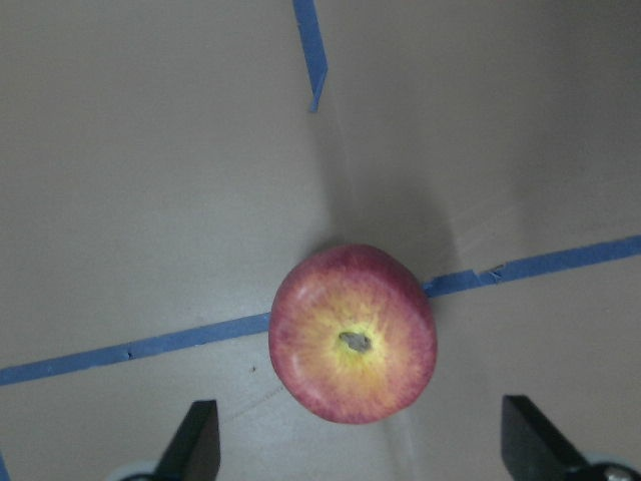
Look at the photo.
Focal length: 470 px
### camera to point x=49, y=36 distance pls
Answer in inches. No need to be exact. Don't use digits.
nine inches

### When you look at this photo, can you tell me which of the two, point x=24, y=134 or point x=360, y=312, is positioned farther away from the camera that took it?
point x=24, y=134

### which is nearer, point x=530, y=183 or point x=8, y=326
point x=530, y=183

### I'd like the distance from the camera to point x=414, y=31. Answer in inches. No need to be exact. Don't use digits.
nine inches

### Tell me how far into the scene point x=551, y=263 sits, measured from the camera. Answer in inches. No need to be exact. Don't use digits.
nine inches

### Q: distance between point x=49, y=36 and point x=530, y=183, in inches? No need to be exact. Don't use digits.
ten inches

